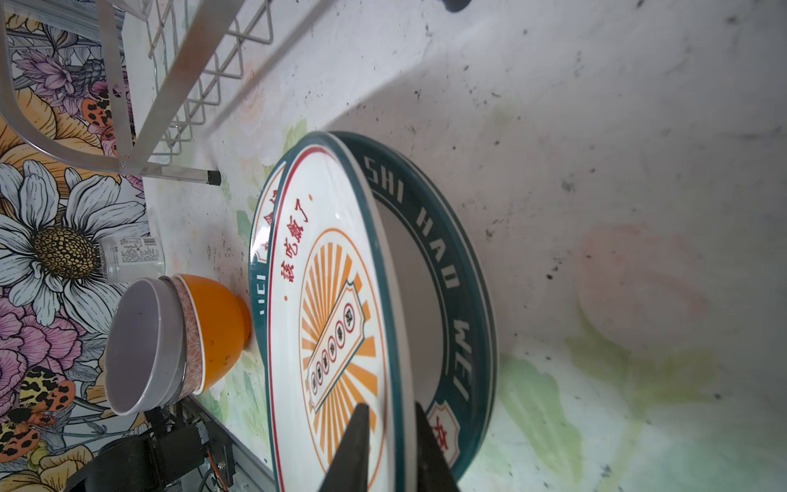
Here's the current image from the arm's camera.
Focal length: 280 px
For someone facing the lens head-on, which arm, left or right, would have to reach across their body to touch the dish rack near [195, 57]?
left
If I flick the dish rack near [195, 57] sideways toward whichever left-or-right border of the image is farthest, does it go left or right?
right
